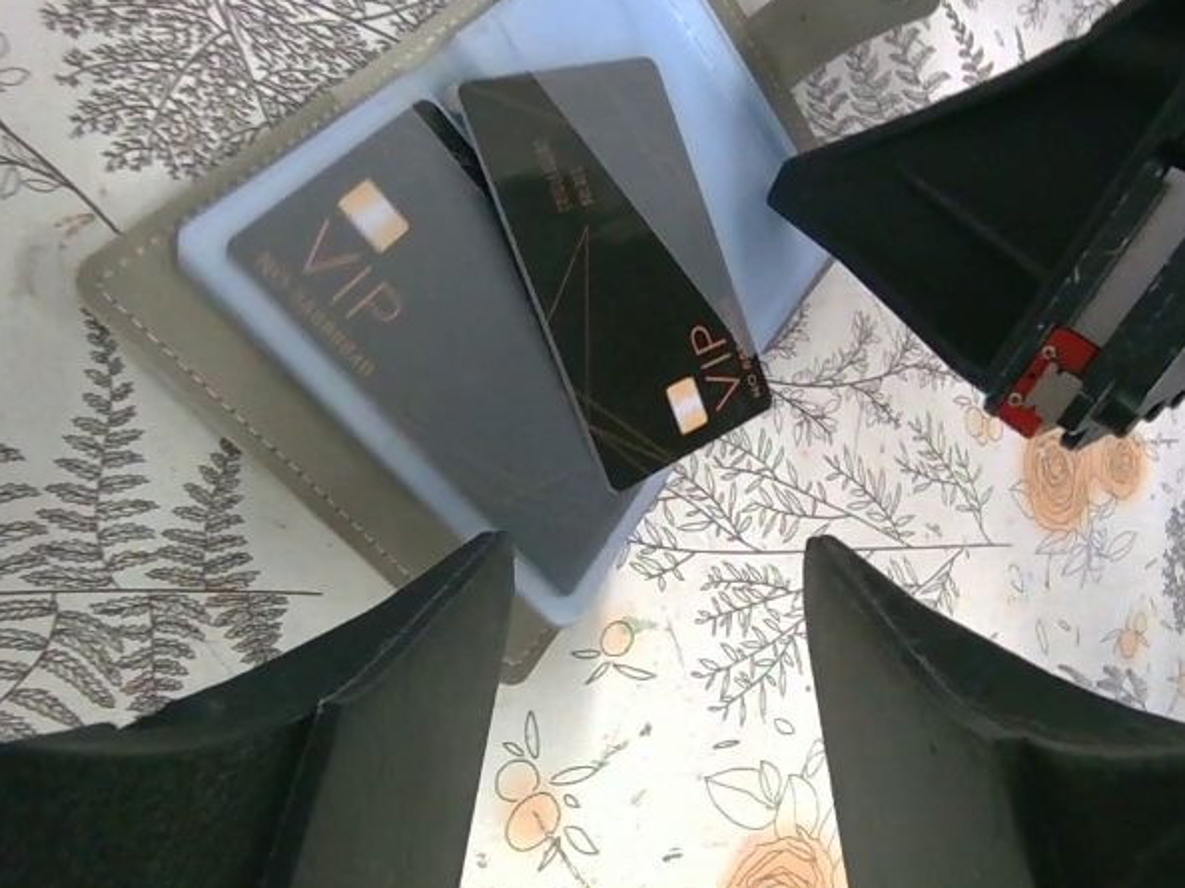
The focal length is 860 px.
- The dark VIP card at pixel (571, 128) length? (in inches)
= 3.3
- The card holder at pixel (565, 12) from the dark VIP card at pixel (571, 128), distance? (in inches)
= 1.1
